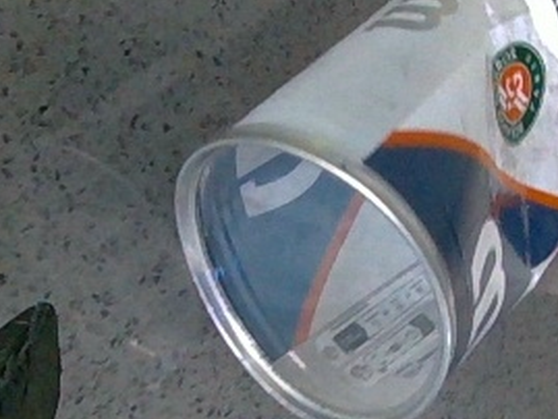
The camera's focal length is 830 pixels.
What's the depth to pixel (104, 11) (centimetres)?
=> Roughly 18.7 cm.
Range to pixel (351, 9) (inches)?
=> Its depth is about 10.1 in.
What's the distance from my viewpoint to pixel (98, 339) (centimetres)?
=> It's about 18.9 cm away.
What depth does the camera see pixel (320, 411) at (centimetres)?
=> It's about 19.4 cm away.
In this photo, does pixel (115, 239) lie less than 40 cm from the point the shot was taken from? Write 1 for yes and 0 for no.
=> 1
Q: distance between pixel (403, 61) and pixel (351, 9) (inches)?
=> 3.2 in
